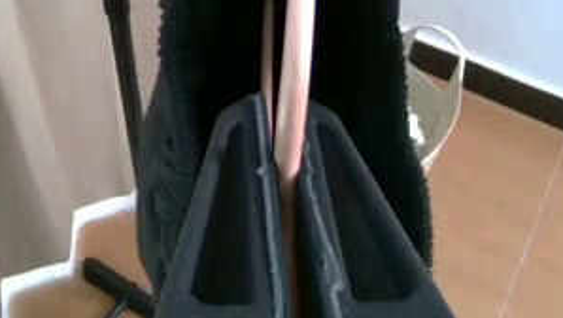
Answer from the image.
1. Need to know if point <19, 218> is further from the camera than point <31, 282>. Yes or no?
no
2. Find the real distance, not the image one, between point <497, 241> and point <495, 129>. Use a full sentence.
Between point <497, 241> and point <495, 129>, the distance is 35.6 cm.
3. Estimate the distance between the camera and point <497, 241>. Use a full sentence.
Point <497, 241> is at a depth of 138.1 cm.
4. So how far away from us is point <50, 262> in this picture? Use a full sentence.
Point <50, 262> has a depth from the camera of 112.4 cm.
5. What's the camera depth reading for point <495, 129>? Use a full sentence.
The camera is separated from point <495, 129> by 161.7 cm.
6. Any idea how far point <19, 218> is from point <31, 282>? Tell me briefly.
Straight-line distance, point <19, 218> to point <31, 282>: 25.3 cm.
7. Point <102, 139> is how far from the camera? Use a full sentence.
Point <102, 139> lies at roughly 106.0 cm from the camera.
